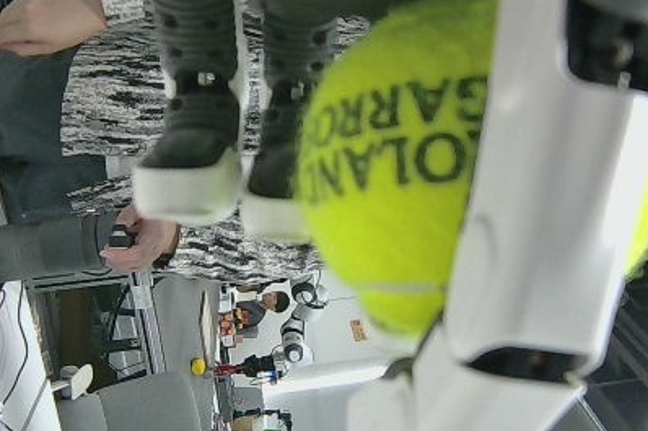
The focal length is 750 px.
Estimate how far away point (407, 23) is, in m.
0.098
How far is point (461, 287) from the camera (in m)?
0.083
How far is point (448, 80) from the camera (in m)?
0.094
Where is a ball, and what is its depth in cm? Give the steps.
Location: (393, 119)
Opposite edges: (361, 305), (411, 3)
Span in pixels = √((411 - 361)² + (305 - 3)²) = 306 px
True span ≈ 4.3 cm
Depth = focal length · true span / span in pixels = 750 · 4.3 / 306 = 10.5 cm
